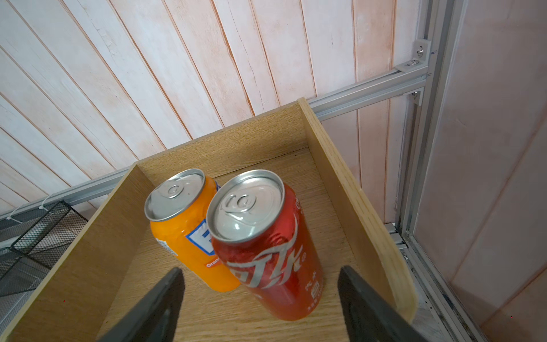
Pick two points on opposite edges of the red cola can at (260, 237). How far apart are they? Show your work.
Actual size ≈ 11.6 cm
Edge pixels: (238, 174), (290, 320)
Apparent size = √((290 - 238)² + (320 - 174)²) = 155 px
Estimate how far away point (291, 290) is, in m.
0.126
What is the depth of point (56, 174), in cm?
45.1
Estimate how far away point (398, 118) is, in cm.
36.4
